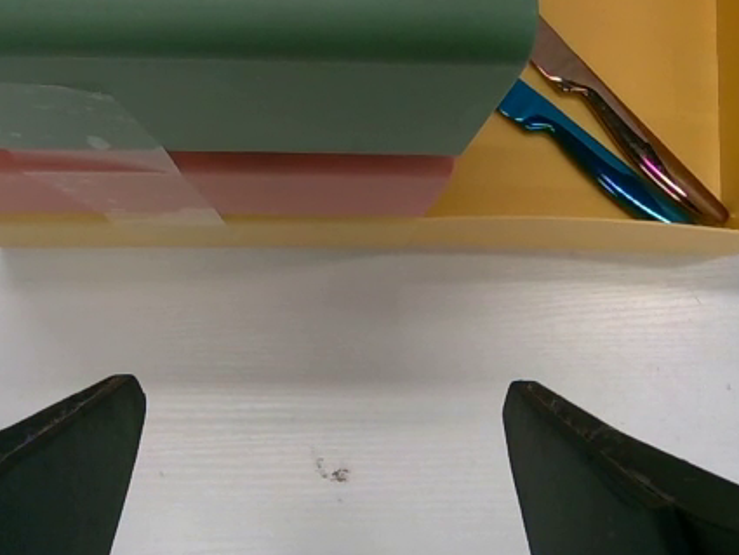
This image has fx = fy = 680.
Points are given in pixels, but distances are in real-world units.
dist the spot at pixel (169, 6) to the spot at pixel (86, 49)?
0.7 in
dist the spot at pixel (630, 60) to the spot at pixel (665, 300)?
4.8 in
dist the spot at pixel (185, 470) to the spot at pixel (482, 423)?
5.6 in
